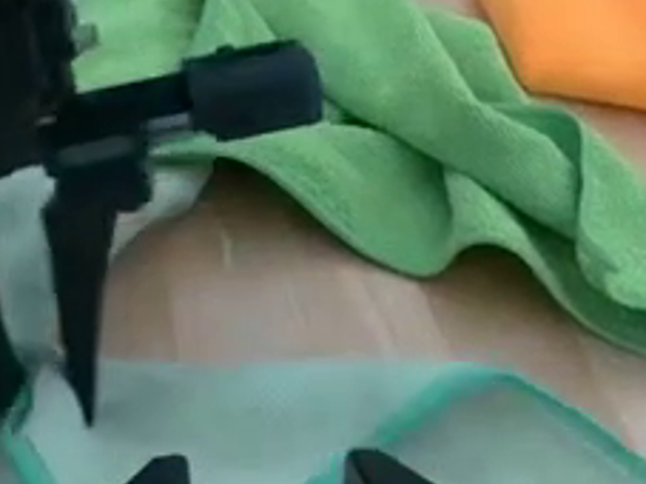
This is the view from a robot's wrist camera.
### How far away from the viewer does point column 624, row 183 sit (inches)? Number only.
14.2

### How far does point column 311, row 197 lie from the point of view of this shot (inches)? Number only.
13.8

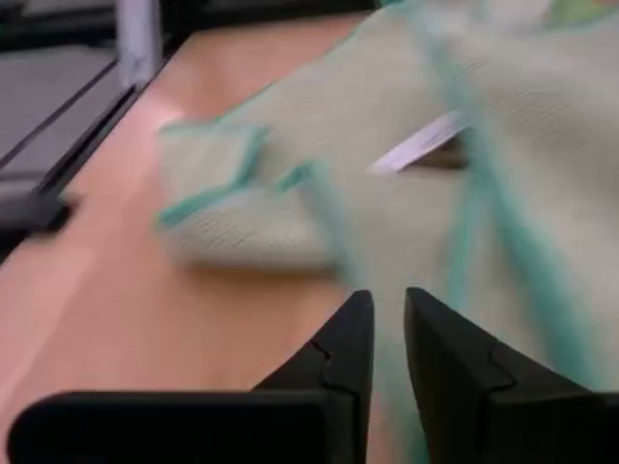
### How far away from the viewer does point column 80, row 48 sit (inches)? Number only.
16.5

### How far does point column 397, row 397 lie from the point of view of this shot (inches)? Number only.
4.4

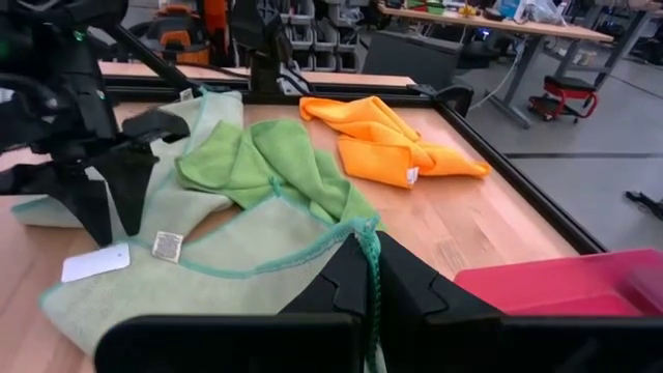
### How far away from the viewer does point column 474, row 303 sit (inches)? Number only.
2.4

### How far does point column 338, row 200 lie from the point of view of this shot (inches)? Number only.
15.8

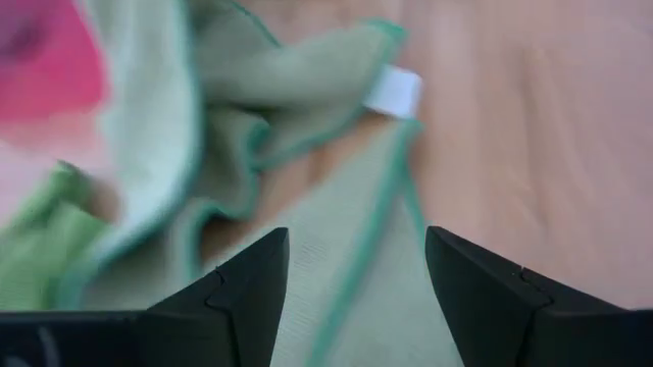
### How far away from the viewer does point column 211, row 198 sit (inches)? Number only.
7.8

### How far does point column 542, row 87 lie from the point of view of this shot (inches)? Number only.
6.6

